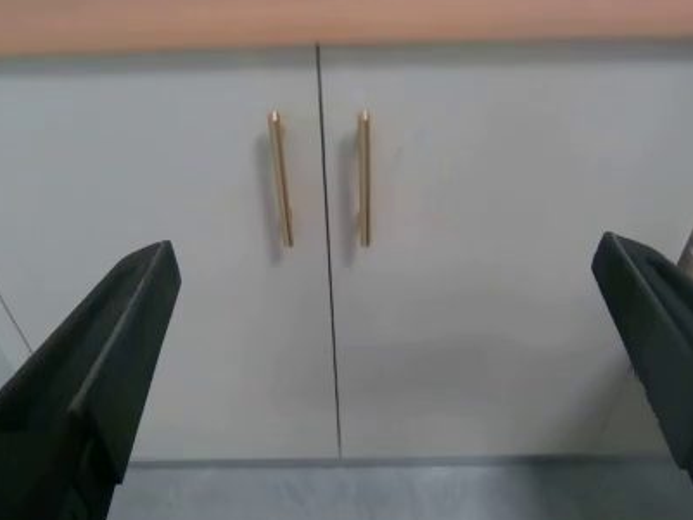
[request] How much distance separates the camera from the spot at 303,68?
A. 11.4 inches
B. 20.1 inches
C. 6.4 inches
D. 3.6 inches
[reply] B
[request] Depth reading at the spot at 572,450?
A. 53.8 inches
B. 36.8 inches
C. 78.8 inches
[reply] B
[request] What depth would a depth sensor at the camera report for the spot at 267,57?
A. 10.7 inches
B. 3.1 inches
C. 5.8 inches
D. 19.9 inches
[reply] D
[request] depth of the spot at 557,175
A. 33.3 inches
B. 23.2 inches
[reply] B
[request] In this photo, does the spot at 514,323 lie less than 10 inches from the point the shot was taken from?
A. Yes
B. No
[reply] B
[request] How far back from the lens is the spot at 460,460?
A. 23.6 inches
B. 41.1 inches
[reply] B
[request] From this vantage point, how far off is the spot at 260,339?
A. 14.1 inches
B. 61.3 inches
C. 29.4 inches
[reply] C
